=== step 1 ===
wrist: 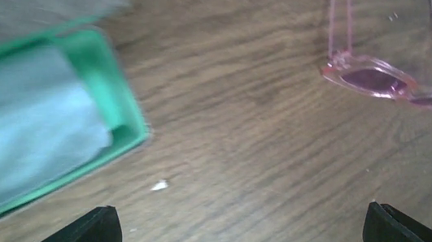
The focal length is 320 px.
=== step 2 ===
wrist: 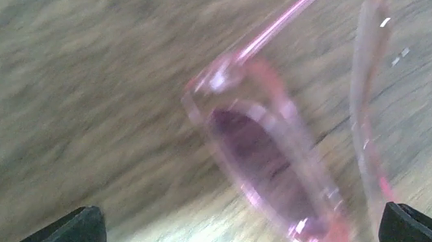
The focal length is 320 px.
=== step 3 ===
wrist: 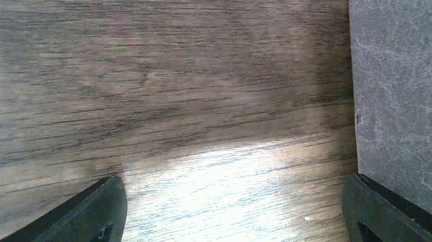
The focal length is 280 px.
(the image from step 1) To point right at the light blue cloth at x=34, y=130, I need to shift 9.6 cm to the left and 0.1 cm up.
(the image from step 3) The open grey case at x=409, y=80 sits 6.4 cm from the gripper's fingertips.
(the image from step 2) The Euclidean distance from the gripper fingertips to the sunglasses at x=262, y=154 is 3.3 cm.
